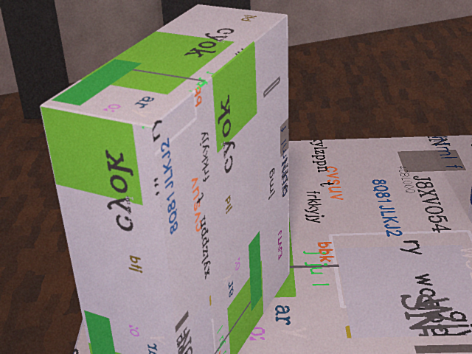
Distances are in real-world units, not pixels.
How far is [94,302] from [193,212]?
3.28 inches

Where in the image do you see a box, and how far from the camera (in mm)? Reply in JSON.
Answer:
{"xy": [178, 184], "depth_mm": 366}

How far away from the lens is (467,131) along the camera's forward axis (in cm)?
221.8

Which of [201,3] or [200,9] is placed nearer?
[200,9]

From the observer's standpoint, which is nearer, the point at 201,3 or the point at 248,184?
the point at 248,184

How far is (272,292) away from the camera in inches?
20.98

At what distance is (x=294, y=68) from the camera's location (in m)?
2.69

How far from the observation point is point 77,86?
373 mm

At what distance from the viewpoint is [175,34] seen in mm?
433

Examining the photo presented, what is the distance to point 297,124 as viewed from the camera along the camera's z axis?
2.31 m

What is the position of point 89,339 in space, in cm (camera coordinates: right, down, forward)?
(-8.7, 9.7, 43.6)

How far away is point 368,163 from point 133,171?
0.39 metres

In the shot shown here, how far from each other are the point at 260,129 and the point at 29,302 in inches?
51.41

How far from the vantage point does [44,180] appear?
81.91 inches

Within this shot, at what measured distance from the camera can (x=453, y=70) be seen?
261.4cm

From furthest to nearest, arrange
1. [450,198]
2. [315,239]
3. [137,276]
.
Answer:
[450,198], [315,239], [137,276]

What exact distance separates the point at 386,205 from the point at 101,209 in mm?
331

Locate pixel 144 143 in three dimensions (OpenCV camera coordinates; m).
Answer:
(-0.043, -0.016, 0.339)
